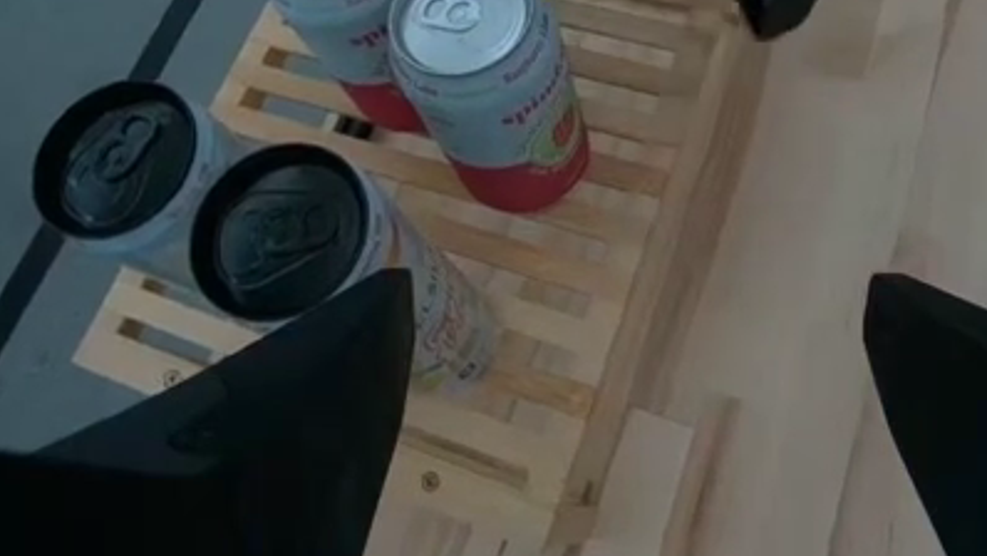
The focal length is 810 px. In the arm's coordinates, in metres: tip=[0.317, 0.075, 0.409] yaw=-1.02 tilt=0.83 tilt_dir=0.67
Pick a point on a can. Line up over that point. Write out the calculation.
Can: pixel (472, 33)
Going straight down, the gripper lands at: (703, 526)
Offset right in the image ≈ -0.068 m
Offset up in the image ≈ 0.145 m
Image right, in the arm's axes = (cos(yaw), sin(yaw)) = (cos(-1.02), sin(-1.02)) = (0.523, -0.852)
Image up, in the arm's axes = (-sin(yaw), cos(yaw)) = (0.852, 0.523)
Move = offset right × image right + offset up × image up = -0.068 × (0.523, -0.852) + 0.145 × (0.852, 0.523) = (0.088, 0.134) m
New position = tip + move = (0.317, 0.075) + (0.088, 0.134) = (0.405, 0.209) m
Length of the move = √(0.088² + 0.134²) = 0.160 m
Lined up already (within 0.02 m)? 0.160 ≥ 0.02, so no
